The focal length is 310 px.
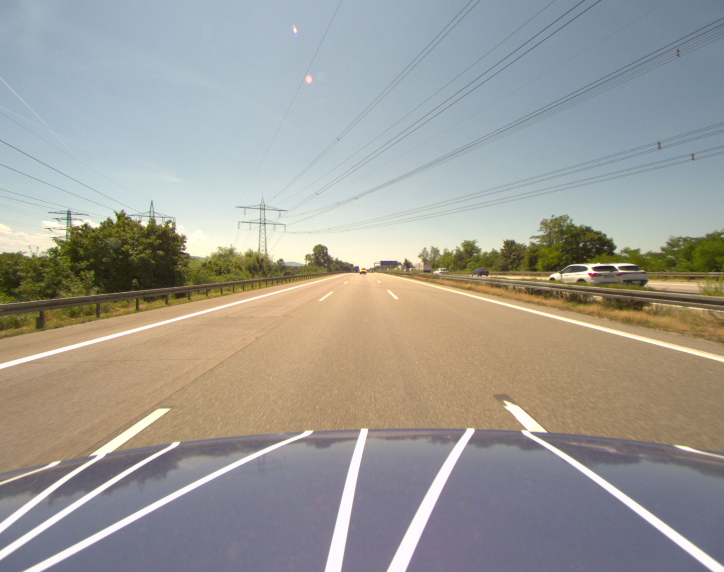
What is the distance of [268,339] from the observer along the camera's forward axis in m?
7.67

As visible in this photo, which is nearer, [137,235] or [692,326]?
[692,326]

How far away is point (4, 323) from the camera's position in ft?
33.5

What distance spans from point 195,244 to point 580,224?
55.9 meters

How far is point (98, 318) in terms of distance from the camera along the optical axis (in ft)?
38.9

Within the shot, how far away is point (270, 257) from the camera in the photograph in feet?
153

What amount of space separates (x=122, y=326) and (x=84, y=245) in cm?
1213

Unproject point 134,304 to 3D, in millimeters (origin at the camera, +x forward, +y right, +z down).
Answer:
(15941, -11448, 927)

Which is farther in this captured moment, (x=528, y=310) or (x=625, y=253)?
(x=625, y=253)

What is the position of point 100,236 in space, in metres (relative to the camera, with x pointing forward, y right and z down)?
(17.65, -14.67, -2.78)

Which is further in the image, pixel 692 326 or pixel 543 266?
pixel 543 266

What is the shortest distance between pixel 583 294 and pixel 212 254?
44.4 m

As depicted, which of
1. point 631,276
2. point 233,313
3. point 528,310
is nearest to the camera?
point 528,310

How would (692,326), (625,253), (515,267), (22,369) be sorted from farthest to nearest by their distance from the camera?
(515,267) > (625,253) > (692,326) > (22,369)

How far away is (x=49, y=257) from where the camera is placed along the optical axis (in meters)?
14.5

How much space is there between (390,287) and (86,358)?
2053 cm

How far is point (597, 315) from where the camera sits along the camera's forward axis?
955 centimetres

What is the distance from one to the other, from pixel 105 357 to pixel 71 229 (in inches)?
757

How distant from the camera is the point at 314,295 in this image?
65.0ft

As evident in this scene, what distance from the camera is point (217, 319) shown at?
11.1 metres

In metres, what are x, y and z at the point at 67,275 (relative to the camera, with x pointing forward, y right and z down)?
(16.46, -15.34, -0.58)

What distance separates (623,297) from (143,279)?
2649cm

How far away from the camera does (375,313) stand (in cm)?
1140
